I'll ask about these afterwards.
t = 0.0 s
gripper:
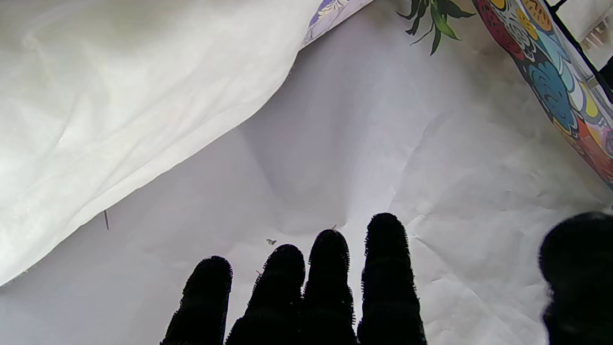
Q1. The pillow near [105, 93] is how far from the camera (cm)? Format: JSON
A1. {"estimate_cm": 17.1}

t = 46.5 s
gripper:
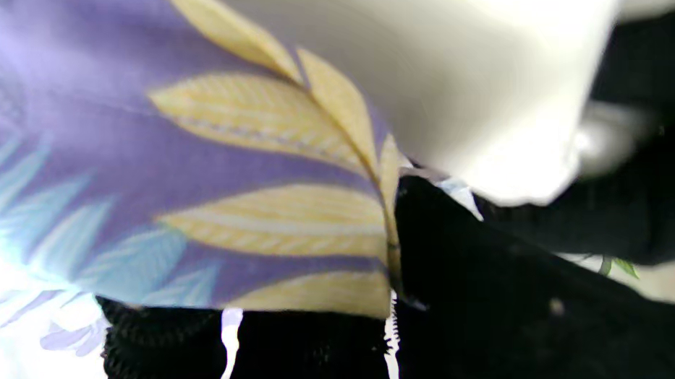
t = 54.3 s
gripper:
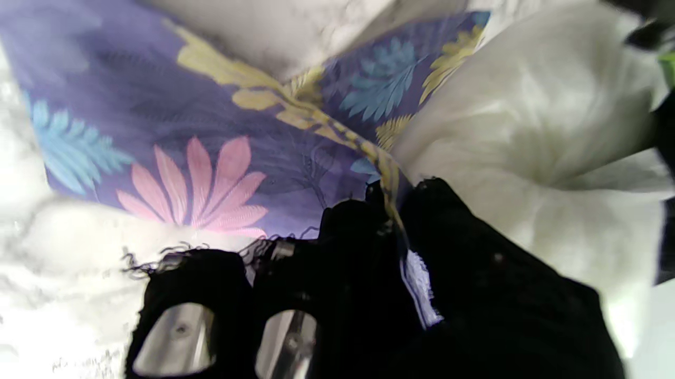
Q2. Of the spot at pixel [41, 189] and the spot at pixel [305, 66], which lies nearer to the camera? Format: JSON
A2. {"estimate": "spot at pixel [41, 189]"}

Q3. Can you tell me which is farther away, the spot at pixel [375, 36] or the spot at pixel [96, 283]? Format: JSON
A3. {"estimate": "spot at pixel [375, 36]"}

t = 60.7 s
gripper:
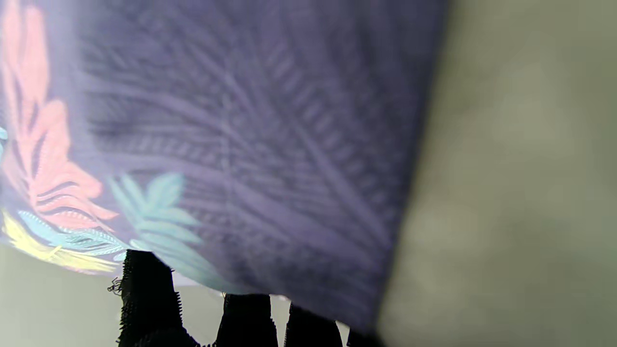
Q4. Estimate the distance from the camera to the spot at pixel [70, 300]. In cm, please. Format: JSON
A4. {"estimate_cm": 38.5}

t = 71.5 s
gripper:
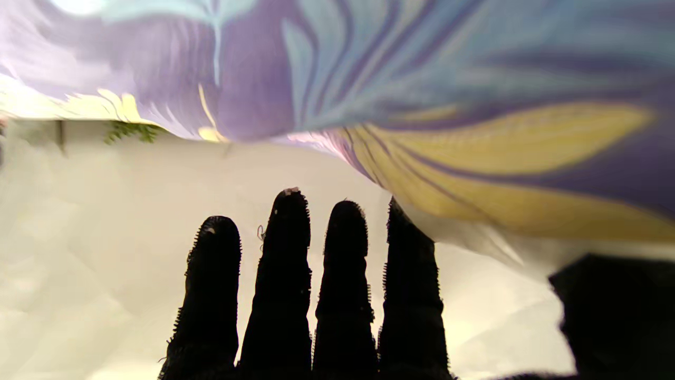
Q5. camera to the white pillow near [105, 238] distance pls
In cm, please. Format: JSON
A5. {"estimate_cm": 47.2}

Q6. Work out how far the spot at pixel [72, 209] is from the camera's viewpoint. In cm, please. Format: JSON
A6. {"estimate_cm": 48.7}

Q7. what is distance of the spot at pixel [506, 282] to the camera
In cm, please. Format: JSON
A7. {"estimate_cm": 56.7}

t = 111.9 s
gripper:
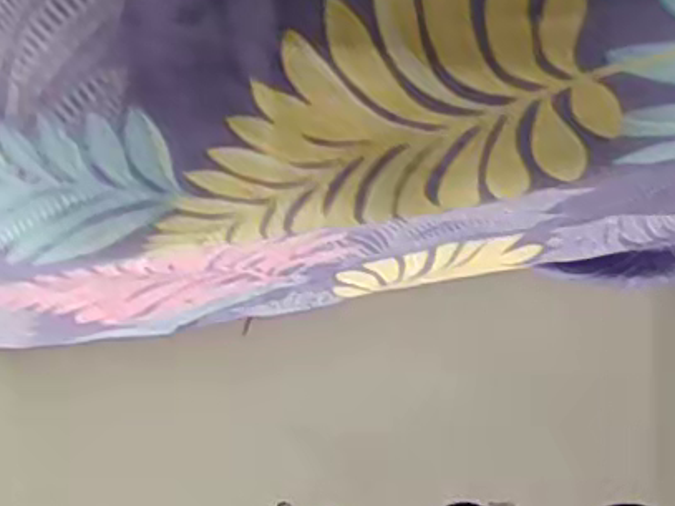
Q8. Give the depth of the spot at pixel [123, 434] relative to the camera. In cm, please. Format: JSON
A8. {"estimate_cm": 65.7}

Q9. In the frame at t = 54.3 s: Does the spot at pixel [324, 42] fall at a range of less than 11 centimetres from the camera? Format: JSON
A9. {"estimate": false}

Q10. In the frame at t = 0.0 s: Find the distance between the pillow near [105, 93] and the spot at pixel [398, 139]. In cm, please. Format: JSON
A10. {"estimate_cm": 67.1}

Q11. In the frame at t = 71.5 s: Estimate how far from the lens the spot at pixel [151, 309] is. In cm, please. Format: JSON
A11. {"estimate_cm": 44.0}

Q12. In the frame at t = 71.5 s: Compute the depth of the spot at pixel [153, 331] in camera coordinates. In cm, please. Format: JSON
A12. {"estimate_cm": 43.0}

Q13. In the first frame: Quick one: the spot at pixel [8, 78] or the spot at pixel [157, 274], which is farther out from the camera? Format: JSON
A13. {"estimate": "spot at pixel [157, 274]"}

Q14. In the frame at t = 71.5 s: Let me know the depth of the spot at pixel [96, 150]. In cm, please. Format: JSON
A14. {"estimate_cm": 51.4}

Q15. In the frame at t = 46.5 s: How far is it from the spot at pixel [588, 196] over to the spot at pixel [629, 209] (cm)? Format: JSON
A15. {"estimate_cm": 1.1}

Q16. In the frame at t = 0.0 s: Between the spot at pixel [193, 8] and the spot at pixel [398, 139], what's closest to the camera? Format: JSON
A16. {"estimate": "spot at pixel [193, 8]"}

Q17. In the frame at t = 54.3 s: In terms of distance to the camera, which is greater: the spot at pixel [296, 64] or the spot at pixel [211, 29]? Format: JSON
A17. {"estimate": "spot at pixel [296, 64]"}

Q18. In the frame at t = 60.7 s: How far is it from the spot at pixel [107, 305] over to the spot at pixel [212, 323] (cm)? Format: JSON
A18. {"estimate_cm": 15.7}

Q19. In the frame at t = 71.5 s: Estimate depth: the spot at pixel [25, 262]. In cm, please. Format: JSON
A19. {"estimate_cm": 46.7}

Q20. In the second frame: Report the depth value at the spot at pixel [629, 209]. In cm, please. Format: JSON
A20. {"estimate_cm": 11.1}

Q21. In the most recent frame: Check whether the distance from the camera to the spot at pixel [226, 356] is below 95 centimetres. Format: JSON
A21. {"estimate": true}

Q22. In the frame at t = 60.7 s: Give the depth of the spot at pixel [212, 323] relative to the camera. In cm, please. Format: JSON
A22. {"estimate_cm": 41.3}

